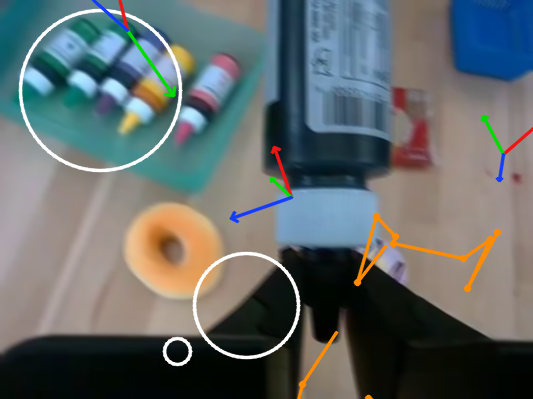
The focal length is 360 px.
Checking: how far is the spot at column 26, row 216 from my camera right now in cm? 37.1
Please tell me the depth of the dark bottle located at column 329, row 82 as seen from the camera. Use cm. 9.3
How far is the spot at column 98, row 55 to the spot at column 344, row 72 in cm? 39.2
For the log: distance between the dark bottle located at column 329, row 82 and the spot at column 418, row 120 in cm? 38.8
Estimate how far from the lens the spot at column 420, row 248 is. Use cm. 39.4
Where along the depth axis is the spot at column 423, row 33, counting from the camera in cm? 50.9
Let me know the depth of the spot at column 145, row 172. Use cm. 38.8
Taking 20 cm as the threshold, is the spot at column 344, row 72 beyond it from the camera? No
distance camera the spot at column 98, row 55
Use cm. 40.4
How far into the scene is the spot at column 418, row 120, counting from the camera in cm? 43.4
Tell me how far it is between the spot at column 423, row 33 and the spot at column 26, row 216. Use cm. 55.4
